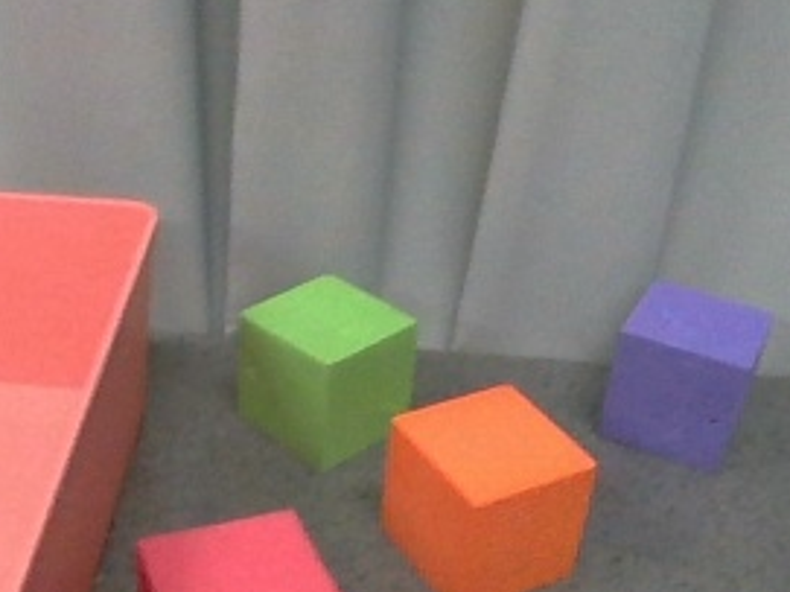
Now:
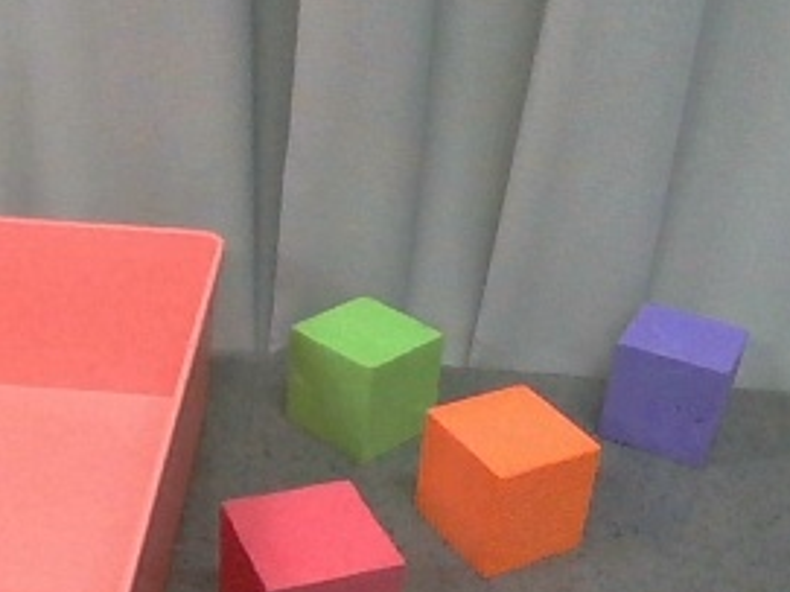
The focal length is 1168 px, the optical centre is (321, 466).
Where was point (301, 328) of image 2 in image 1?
[252, 314]
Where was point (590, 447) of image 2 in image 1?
[582, 465]
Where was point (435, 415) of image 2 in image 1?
[402, 425]
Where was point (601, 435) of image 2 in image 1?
[601, 437]
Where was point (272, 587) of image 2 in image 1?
out of view
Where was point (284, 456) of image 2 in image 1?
[233, 462]
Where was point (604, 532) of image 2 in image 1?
[601, 556]
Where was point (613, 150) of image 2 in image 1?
[618, 103]
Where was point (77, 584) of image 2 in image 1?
out of view
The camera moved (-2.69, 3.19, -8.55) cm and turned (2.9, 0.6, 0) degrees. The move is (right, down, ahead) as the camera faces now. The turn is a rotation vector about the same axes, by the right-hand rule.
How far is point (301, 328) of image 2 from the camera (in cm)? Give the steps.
In image 1: (252, 314)
Lens distortion: small
Corrected for the turn = (252, 314) rotated by (-2.9, -0.6, 0) degrees = (240, 374)
Parallax in x = 240 - 301 = -61 px
Pixels from centre = 240 - 321 = -81 px
Depth = (focal length × move right - pixels from centre × move ahead) / parallax = (1168 × (-2.69) - (-81) × (-8.55)) / (-61) = (-3141.92 - 692.55) / (-61) = -3834.47 / (-61) = 62.9 cm
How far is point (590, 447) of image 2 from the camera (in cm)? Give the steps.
In image 1: (582, 465)
Lens distortion: small
Corrected for the turn = (582, 465) rotated by (-2.9, -0.6, 0) degrees = (569, 524)
Parallax in y = 524 - 447 = 77 px
Pixels from centre = 524 - 466 = 58 px
Depth = (focal length × move down - pixels from centre × move ahead) / parallax = (1168 × 3.19 - 58 × (-8.55)) / 77 = (3725.92 - (-495.9)) / 77 = 4221.82 / 77 = 54.8 cm
